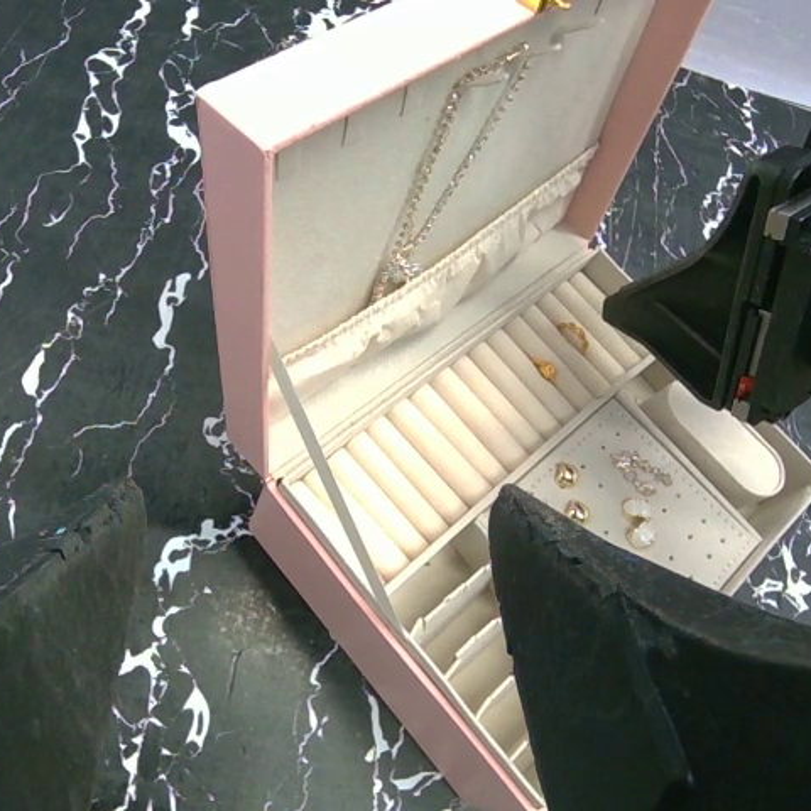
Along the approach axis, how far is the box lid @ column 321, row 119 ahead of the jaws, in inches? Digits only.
3.2

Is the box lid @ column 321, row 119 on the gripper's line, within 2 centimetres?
no

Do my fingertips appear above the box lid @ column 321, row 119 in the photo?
no

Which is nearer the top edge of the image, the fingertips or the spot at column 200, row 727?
the fingertips

